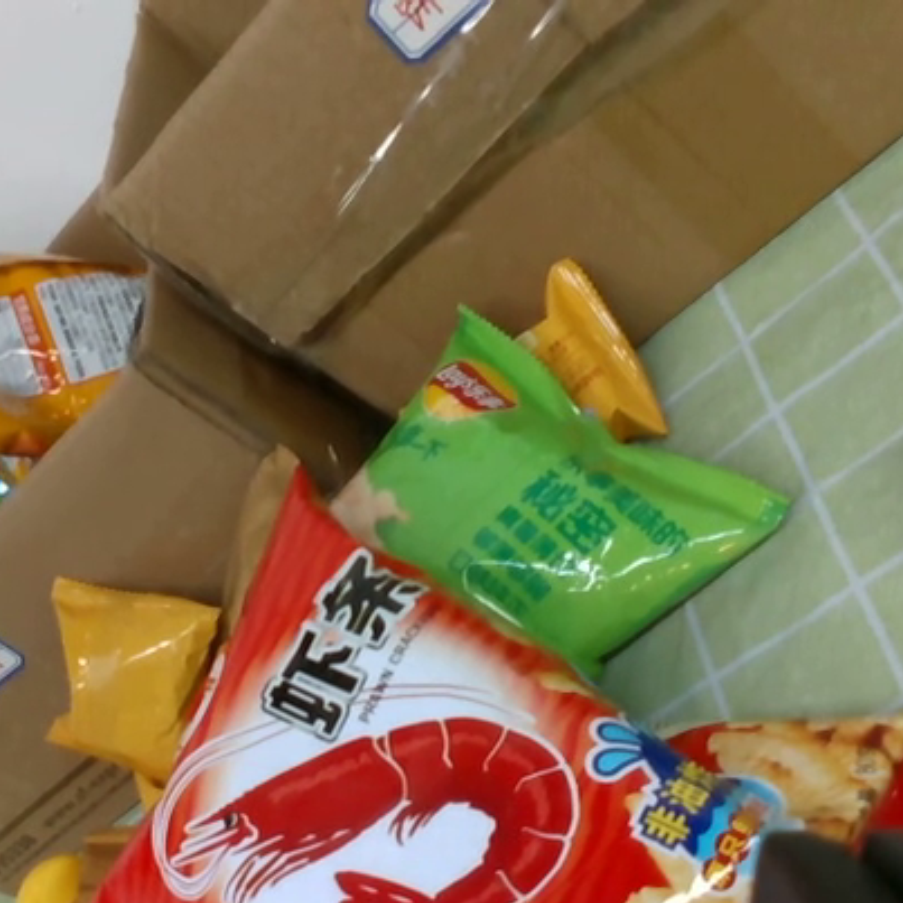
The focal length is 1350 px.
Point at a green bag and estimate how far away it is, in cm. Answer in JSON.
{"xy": [572, 532], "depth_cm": 41.3}
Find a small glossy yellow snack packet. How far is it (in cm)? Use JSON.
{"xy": [576, 341], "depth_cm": 47.6}
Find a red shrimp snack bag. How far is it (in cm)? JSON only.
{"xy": [408, 816], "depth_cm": 33.6}
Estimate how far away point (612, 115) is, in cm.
44.3
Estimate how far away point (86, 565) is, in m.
0.531
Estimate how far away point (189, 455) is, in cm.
49.9
